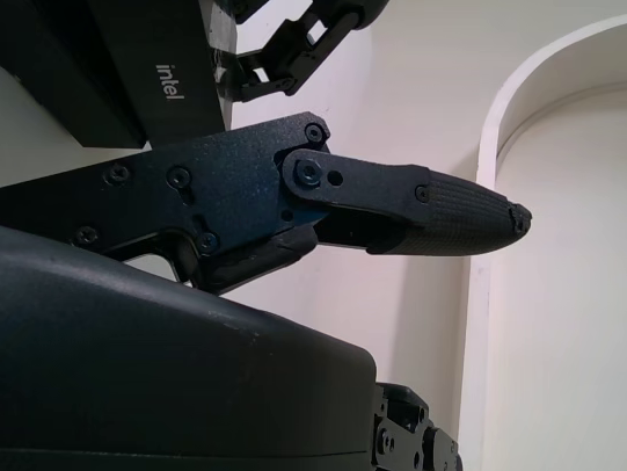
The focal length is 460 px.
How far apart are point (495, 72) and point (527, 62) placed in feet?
0.705

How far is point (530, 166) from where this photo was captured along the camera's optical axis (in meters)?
0.985

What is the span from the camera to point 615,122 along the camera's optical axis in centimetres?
97.7

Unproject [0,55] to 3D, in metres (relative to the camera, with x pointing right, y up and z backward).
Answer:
(-0.132, 0.076, -0.200)

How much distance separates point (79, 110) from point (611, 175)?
1.018 metres

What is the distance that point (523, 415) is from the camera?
74.4 cm

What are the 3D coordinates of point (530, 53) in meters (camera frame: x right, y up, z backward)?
(0.554, 0.464, -1.127)

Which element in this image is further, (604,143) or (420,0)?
(420,0)

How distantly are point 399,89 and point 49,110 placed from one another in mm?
1053

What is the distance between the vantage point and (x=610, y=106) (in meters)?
1.000

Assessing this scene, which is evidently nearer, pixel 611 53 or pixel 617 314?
pixel 617 314

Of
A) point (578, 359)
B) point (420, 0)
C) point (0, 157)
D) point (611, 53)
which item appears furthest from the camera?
point (420, 0)

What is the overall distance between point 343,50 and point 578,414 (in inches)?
30.50

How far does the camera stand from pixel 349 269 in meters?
0.938

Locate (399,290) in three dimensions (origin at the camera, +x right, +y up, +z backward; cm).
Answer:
(17.0, -10.9, -89.3)

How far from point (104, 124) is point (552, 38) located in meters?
1.242

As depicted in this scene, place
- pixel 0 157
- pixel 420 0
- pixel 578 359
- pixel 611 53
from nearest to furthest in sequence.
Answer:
pixel 0 157
pixel 578 359
pixel 611 53
pixel 420 0

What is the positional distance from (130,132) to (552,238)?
34.29 inches

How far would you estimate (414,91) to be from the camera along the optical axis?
3.799ft

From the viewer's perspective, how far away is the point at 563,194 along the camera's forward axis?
92.6 centimetres

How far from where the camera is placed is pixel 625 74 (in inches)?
38.89

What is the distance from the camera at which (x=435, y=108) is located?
1.119m

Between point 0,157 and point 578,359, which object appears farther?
point 578,359
